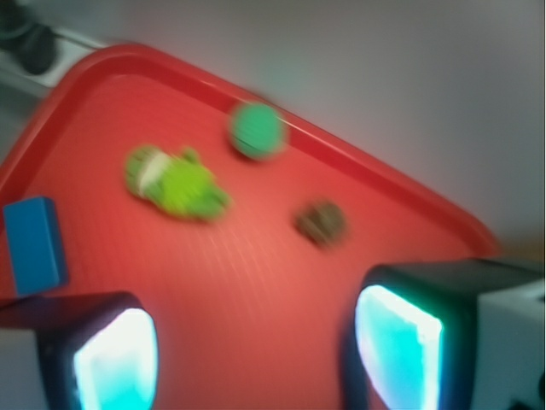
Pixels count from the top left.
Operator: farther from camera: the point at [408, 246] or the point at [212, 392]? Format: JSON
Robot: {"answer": "point at [408, 246]"}
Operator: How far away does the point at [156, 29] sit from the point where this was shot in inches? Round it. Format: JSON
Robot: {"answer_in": 8}
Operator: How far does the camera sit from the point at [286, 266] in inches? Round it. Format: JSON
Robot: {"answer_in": 9}
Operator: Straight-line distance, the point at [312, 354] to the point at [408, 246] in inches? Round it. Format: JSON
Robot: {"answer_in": 5}
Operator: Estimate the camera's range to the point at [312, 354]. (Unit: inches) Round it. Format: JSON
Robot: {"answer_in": 8}
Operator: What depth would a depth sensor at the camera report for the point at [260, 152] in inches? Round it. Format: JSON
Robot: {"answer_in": 8}
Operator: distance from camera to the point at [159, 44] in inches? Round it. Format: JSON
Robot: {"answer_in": 9}
